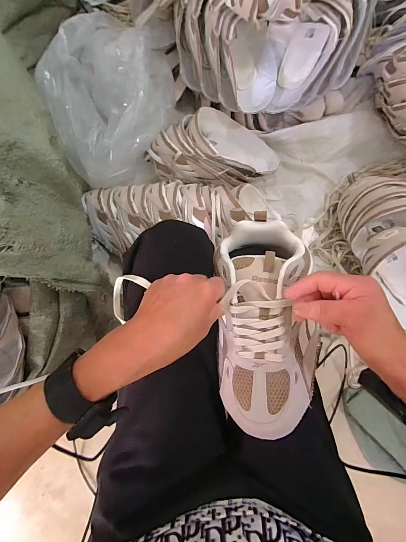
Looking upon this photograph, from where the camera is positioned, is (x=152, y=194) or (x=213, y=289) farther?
(x=152, y=194)

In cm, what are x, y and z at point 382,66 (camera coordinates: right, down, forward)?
(41.1, -46.9, 60.6)

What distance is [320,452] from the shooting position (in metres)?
0.34

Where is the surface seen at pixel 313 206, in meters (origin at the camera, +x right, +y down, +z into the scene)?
(0.293, -0.172, 0.711)

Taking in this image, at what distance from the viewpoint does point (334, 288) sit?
0.793 ft

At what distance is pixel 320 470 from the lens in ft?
1.07

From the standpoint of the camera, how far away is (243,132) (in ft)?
2.31

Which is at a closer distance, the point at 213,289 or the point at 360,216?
the point at 213,289

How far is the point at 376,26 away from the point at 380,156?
1.167 ft

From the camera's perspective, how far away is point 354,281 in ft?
0.77

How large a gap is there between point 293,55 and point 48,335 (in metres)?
0.79

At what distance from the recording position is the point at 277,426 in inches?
11.34

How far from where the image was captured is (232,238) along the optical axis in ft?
1.14

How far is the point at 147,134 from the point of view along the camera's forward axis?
2.055 feet

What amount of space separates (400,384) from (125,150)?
0.59 meters

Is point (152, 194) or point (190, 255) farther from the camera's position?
point (152, 194)

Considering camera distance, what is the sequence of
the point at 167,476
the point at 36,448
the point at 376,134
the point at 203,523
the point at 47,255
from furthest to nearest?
the point at 376,134 → the point at 47,255 → the point at 167,476 → the point at 203,523 → the point at 36,448

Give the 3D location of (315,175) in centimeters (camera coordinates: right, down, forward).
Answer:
(29.8, -25.3, 70.9)

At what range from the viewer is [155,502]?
30.6 cm

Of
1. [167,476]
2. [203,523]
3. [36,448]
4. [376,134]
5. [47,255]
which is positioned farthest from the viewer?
[376,134]

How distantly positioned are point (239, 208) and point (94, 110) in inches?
14.22

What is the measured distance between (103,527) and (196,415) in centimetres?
14.5

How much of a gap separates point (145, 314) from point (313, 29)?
0.74m
